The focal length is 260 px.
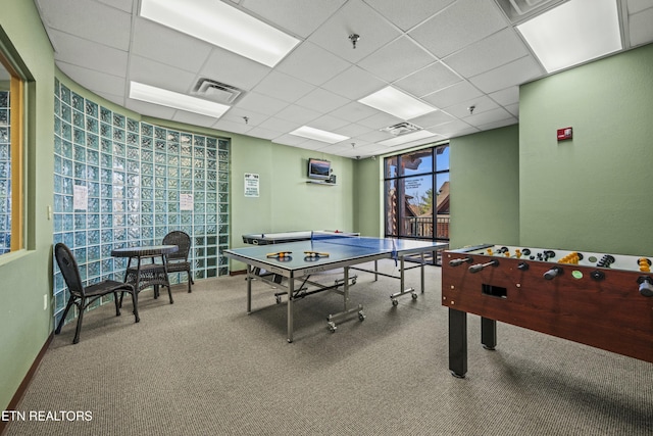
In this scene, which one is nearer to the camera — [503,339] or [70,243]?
[503,339]

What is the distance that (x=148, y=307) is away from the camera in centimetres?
344

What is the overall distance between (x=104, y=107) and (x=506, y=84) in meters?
5.32

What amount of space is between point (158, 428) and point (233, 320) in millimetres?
1542

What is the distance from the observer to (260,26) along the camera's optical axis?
2.32 meters

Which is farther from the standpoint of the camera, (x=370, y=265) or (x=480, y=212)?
(x=370, y=265)

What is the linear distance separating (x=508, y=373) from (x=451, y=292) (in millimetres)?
758

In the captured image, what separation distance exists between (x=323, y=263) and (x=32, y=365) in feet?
7.64

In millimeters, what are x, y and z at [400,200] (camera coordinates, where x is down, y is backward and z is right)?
(-467, -7113, 1992)

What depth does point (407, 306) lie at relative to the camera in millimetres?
3428

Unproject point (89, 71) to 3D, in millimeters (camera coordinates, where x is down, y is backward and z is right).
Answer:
(-1623, -2939, -2639)

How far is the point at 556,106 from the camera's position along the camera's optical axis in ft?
10.0

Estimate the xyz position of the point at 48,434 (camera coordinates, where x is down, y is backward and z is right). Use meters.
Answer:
(1.20, -1.46, -1.54)

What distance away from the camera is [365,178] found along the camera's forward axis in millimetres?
7473

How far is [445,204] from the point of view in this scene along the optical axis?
6.20 m

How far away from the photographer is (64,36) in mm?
2359

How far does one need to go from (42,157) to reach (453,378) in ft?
12.5

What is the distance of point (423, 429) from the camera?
58.3 inches

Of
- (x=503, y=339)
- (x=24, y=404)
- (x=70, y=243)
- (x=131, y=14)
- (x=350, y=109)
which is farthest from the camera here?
(x=350, y=109)

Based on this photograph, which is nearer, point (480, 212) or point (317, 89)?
point (317, 89)

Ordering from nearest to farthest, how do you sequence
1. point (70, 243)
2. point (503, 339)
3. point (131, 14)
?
point (131, 14) < point (503, 339) < point (70, 243)

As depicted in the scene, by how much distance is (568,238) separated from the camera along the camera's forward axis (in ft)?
9.78

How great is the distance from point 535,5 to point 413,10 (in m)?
0.94
